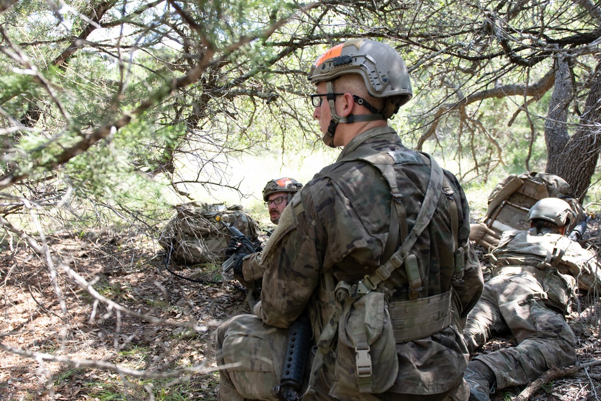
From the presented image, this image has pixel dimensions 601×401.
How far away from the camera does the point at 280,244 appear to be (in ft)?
8.10

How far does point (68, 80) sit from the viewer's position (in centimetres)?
292

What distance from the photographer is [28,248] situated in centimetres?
373

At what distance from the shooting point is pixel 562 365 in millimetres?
3947

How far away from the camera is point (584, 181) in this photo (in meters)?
7.00

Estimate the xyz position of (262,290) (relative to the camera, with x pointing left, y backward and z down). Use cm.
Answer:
(20, -263, 48)

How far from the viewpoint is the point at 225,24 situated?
1702 mm

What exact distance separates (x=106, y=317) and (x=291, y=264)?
0.87 metres

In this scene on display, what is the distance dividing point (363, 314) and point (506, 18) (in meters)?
3.86

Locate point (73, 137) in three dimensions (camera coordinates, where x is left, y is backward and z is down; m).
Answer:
(0.99, -2.15, -0.27)

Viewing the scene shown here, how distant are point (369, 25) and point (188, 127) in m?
2.35

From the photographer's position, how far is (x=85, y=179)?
8.13ft

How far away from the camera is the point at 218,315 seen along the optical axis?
511cm

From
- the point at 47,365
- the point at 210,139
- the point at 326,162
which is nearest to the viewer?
the point at 47,365

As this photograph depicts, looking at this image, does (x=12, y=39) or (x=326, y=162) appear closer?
(x=12, y=39)

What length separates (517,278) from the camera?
485 cm

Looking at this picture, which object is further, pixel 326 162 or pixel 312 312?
pixel 326 162

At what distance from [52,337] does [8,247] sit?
1325mm

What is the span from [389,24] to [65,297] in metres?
4.34

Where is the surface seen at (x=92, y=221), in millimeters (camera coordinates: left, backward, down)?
(1514, -3605, 153)

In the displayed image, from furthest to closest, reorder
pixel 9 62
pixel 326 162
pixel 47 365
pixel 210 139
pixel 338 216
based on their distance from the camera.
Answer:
pixel 326 162 > pixel 210 139 > pixel 47 365 > pixel 9 62 > pixel 338 216

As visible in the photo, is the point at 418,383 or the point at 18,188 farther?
the point at 18,188

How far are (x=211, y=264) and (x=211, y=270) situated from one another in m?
0.09
